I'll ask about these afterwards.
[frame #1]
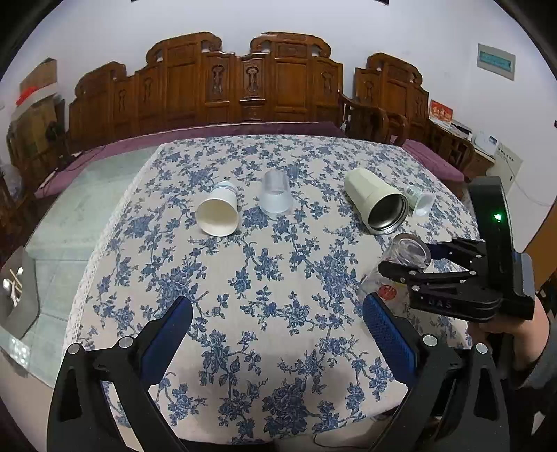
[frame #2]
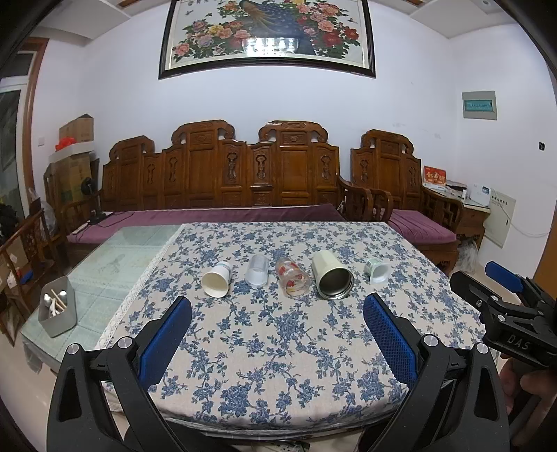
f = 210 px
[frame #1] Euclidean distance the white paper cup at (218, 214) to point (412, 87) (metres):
1.800
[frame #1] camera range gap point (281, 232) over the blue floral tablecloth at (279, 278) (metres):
0.066
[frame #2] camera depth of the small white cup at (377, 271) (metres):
0.544
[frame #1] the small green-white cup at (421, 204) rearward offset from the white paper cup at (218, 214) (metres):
0.084
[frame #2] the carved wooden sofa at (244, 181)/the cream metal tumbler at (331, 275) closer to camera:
cream metal tumbler
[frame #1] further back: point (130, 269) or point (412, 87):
point (412, 87)
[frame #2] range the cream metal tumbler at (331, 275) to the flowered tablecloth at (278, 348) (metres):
0.227
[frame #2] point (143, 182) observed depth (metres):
1.507
